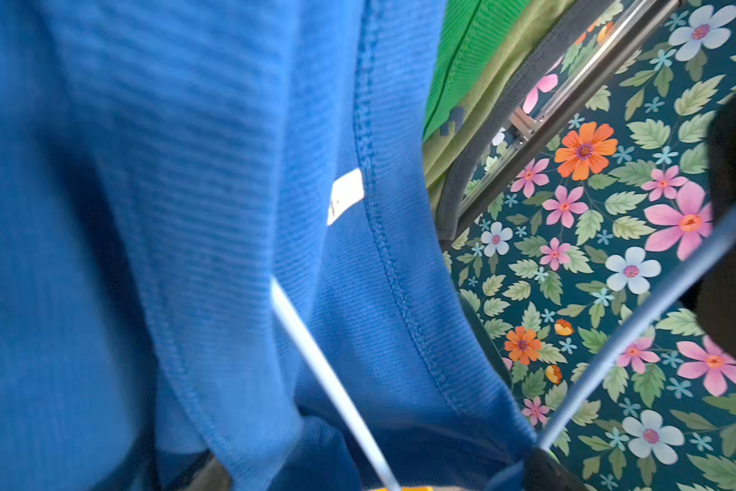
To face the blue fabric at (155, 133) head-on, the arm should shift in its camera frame up.
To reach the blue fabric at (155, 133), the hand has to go left.
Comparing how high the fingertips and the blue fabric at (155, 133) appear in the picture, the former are lower.
